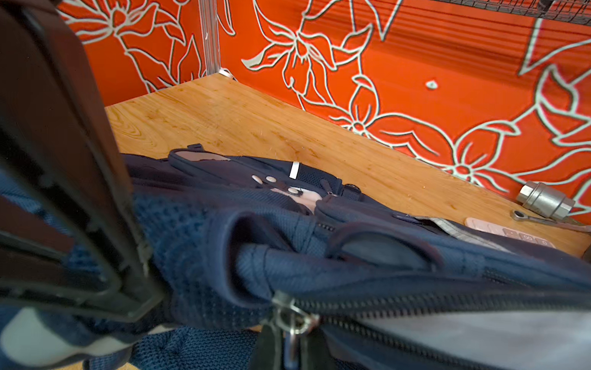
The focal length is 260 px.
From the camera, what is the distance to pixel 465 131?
0.496 meters

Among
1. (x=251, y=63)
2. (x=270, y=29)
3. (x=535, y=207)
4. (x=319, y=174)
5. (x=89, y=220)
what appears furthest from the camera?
(x=251, y=63)

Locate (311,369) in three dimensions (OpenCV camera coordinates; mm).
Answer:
(4, 42, 67)

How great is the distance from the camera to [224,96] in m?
0.670

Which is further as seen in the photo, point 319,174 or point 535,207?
point 535,207

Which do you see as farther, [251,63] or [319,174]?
[251,63]

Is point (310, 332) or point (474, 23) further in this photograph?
point (474, 23)

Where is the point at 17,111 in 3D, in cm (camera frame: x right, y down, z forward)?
(-5.2, -1.3, 4.6)

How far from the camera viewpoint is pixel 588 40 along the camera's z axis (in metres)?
0.357

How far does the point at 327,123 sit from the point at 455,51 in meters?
0.281

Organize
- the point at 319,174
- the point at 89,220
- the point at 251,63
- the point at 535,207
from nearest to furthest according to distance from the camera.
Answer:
the point at 89,220
the point at 319,174
the point at 535,207
the point at 251,63

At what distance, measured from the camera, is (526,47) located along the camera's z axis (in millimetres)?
393

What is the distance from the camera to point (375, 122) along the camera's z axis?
1.942 ft

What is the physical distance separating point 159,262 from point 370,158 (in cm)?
49.5

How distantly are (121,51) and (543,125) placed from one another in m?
0.874

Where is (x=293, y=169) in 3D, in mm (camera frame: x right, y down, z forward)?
(-4, -25, 412)

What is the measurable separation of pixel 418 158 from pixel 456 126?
0.322 ft

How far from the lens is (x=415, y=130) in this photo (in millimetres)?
549

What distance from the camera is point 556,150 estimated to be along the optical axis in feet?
1.422

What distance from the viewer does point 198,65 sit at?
2.546 feet

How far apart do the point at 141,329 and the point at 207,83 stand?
2.397 feet

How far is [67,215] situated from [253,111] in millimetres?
595

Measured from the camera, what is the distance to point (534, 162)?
45.7cm
